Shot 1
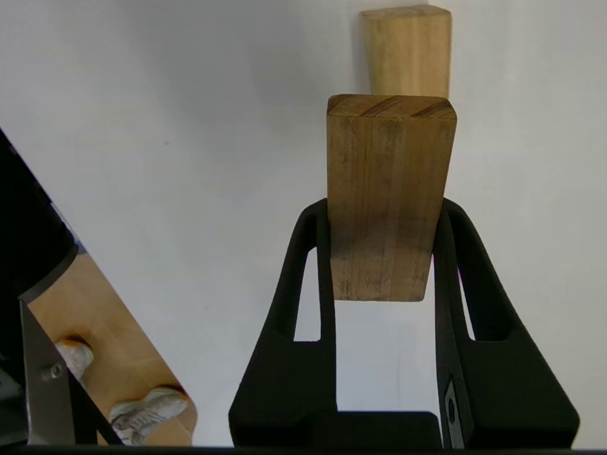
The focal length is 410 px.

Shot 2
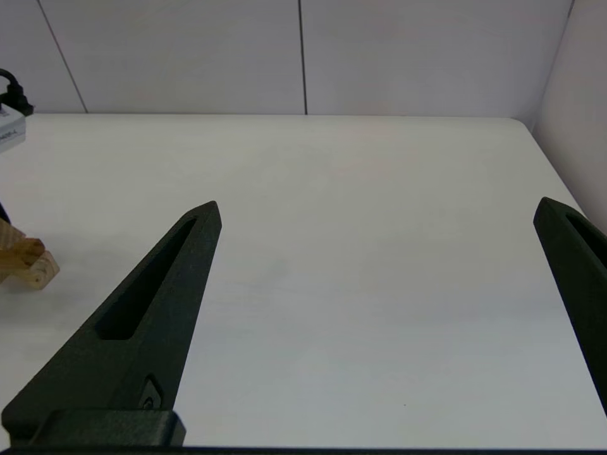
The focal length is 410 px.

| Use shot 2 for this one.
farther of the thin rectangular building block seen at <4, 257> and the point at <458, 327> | The thin rectangular building block seen at <4, 257> |
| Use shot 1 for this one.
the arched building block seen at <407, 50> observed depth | 16.2 cm |
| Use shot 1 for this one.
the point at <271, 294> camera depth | 26.8 cm |
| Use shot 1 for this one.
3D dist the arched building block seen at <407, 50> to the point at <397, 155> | 8.0 cm |
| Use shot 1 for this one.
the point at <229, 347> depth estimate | 28.7 cm |
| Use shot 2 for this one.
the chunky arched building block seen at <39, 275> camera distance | 41.1 cm |
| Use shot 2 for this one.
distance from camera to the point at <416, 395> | 29.6 cm |
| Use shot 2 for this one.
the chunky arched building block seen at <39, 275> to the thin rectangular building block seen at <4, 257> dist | 3.2 cm |
